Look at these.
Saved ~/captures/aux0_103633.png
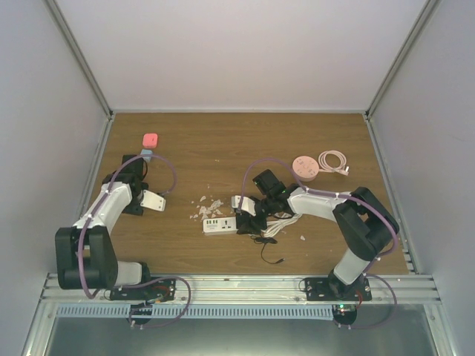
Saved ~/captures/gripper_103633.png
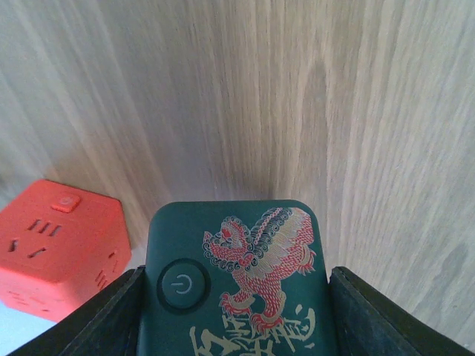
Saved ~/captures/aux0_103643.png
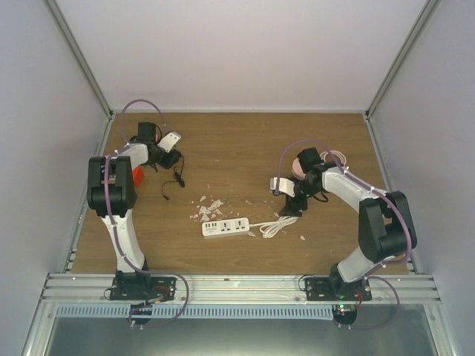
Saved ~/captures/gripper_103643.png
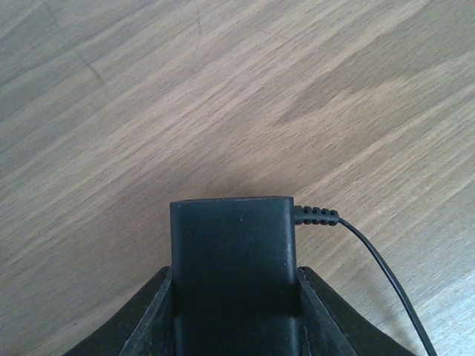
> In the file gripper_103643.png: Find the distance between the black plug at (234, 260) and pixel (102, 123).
about 0.079 m
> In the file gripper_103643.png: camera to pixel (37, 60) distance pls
about 0.123 m
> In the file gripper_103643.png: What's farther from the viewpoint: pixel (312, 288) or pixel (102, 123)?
pixel (102, 123)
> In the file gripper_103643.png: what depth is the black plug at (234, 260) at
about 0.083 m
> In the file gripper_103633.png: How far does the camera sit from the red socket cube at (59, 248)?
about 0.150 m
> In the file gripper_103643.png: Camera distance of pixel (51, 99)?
about 0.120 m
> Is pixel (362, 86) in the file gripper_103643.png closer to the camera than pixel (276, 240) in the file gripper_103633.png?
nope
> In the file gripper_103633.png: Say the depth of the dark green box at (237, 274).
about 0.084 m
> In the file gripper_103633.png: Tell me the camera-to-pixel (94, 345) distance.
about 0.066 m
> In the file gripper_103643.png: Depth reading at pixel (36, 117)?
about 0.119 m
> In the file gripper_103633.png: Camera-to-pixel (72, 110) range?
about 0.141 m
